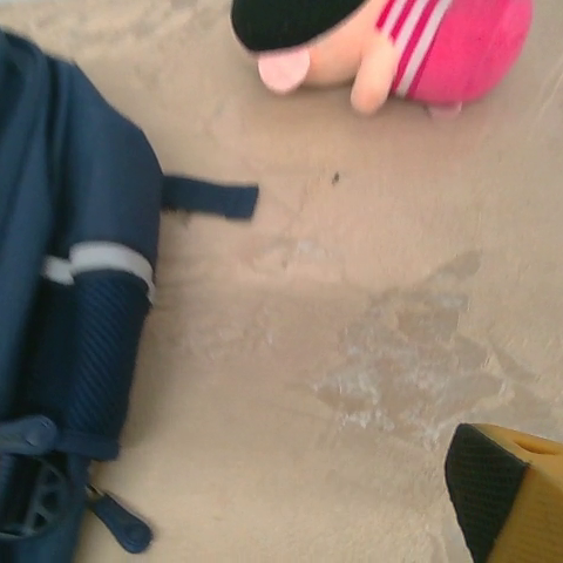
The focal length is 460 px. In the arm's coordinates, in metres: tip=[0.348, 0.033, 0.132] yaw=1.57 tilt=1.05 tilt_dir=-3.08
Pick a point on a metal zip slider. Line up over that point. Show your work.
Metal zip slider: at (133, 534)
Where the gripper would land: (246, 513)
Offset right in the image ≈ -0.047 m
Offset up in the image ≈ -0.009 m
Image right, in the arm's axes = (cos(yaw), sin(yaw)) = (cos(1.57), sin(1.57)) = (0.001, 1.000)
Image up, in the arm's axes = (-sin(yaw), cos(yaw)) = (-1.000, 0.001)
Move = offset right · image right + offset up · image up = -0.047 · (0.001, 1.000) + (-0.009) · (-1.000, 0.001) = (0.009, -0.047) m
Target = tip + move = (0.348, 0.033) + (0.009, -0.047) = (0.357, -0.014) m
Distance to move = √(0.009² + (-0.047)²) = 0.048 m
Lined up before moving (within 0.02 m)? 0.048 ≥ 0.02, so no
